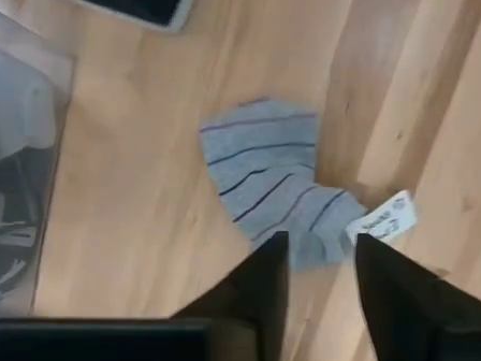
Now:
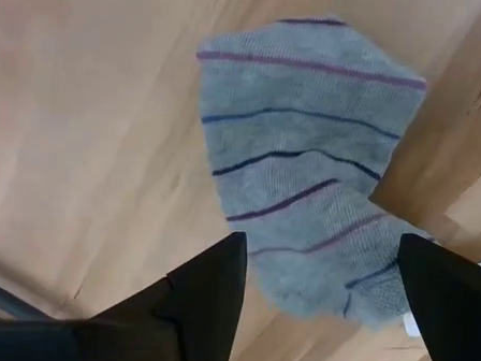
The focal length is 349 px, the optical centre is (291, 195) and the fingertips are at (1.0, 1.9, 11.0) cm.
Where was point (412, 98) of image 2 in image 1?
[312, 120]
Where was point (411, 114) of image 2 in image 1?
[316, 130]
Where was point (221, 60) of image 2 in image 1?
[212, 130]
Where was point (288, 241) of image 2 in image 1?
[271, 219]
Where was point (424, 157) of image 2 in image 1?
[333, 150]
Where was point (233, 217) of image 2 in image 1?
[237, 218]
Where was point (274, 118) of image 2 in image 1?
[246, 154]
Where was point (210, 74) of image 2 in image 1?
[207, 139]
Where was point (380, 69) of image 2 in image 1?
[292, 113]
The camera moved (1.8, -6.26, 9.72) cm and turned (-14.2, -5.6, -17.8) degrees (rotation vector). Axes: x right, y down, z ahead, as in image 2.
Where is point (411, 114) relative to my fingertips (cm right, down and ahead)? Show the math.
Match in image 1: (316, 130)
Lens distortion: small
Without the rotation = (316, 130) rotated by (14.2, 5.6, 17.8) degrees = (388, 52)
Disparity in y = 52 - 114 = -62 px
Pixels from centre = 52 - 195 = -143 px
Depth = (focal length * move down - pixels from centre * move ahead) / disparity = (349 * (-6.26) - (-143) * 9.72) / (-62) = (-2184.74 - (-1389.96)) / (-62) = -794.78 / (-62) = 12.8 cm
Right of the camera = (x - centre x) * depth / focal length = (411 - 291) * 12.8 / 349 = 4.4 cm
Down from the camera = (y - centre y) * depth / focal length = (114 - 195) * 12.8 / 349 = -3.0 cm
Offset = (right, down, depth) - fingertips = (4.4, -3.0, 12.8) - (1.0, 1.9, 11.0) = (3.4, -4.9, 1.8) cm
Between the fingers? no
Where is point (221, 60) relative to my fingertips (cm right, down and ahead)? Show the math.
Match in image 1: (212, 130)
Lens distortion: small
Without the rotation = (212, 130) rotated by (14.2, 5.6, 17.8) degrees = (281, 19)
Disparity in x = 281 - 221 = 60 px
Pixels from centre = 281 - 291 = -10 px
Depth = (focal length * move right - pixels from centre * move ahead) / disparity = (349 * 1.8 - (-10) * 9.72) / 60 = (628.2 - (-97.2)) / 60 = 725.4 / 60 = 12.1 cm
Right of the camera = (x - centre x) * depth / focal length = (221 - 291) * 12.1 / 349 = -2.4 cm
Down from the camera = (y - centre y) * depth / focal length = (60 - 195) * 12.1 / 349 = -4.7 cm
Offset = (right, down, depth) - fingertips = (-2.4, -4.7, 12.1) - (1.0, 1.9, 11.0) = (-3.4, -6.6, 1.1) cm
Between the fingers? no
